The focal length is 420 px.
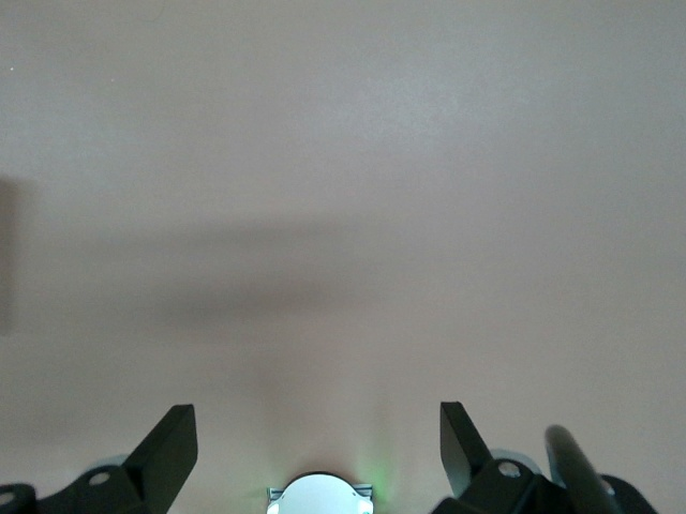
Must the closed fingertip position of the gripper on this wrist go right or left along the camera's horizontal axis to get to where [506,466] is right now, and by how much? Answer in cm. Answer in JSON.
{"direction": "right", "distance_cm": 5.1}

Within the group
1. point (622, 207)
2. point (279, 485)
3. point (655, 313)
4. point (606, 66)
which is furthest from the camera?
point (279, 485)

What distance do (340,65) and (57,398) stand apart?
720 millimetres

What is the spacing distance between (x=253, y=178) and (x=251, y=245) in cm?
10.3

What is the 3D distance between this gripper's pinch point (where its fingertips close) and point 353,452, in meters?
0.630

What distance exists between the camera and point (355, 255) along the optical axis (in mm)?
640

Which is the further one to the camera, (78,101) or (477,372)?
(477,372)

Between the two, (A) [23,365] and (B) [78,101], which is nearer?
(B) [78,101]

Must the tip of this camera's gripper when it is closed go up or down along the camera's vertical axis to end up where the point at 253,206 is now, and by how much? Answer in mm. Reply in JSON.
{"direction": "up", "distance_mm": 139}

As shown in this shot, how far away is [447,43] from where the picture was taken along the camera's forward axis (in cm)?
56.5

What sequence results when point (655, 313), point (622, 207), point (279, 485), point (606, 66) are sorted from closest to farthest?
point (606, 66), point (622, 207), point (655, 313), point (279, 485)

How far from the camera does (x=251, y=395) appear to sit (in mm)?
702

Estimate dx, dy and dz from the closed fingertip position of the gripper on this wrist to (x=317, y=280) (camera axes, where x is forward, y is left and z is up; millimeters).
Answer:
(486, 33, 26)

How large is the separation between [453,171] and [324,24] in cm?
27.3

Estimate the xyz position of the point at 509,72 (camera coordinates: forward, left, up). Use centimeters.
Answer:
(57.2, -22.8, 26.0)

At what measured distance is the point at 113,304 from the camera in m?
0.665

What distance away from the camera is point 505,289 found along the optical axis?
64.9 centimetres

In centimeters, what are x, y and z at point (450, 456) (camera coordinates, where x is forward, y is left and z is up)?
(13.6, -3.5, -6.6)

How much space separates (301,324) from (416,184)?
11.17 inches

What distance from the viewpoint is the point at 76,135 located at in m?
0.601

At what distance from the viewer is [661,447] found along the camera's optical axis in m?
0.715

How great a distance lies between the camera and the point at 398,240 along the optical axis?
633mm

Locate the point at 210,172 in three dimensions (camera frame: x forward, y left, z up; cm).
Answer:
(61.2, 20.0, 12.7)

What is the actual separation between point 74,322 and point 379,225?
0.522 m

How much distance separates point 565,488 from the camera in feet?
0.337

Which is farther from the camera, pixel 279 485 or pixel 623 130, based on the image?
pixel 279 485

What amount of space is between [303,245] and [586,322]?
46.8cm
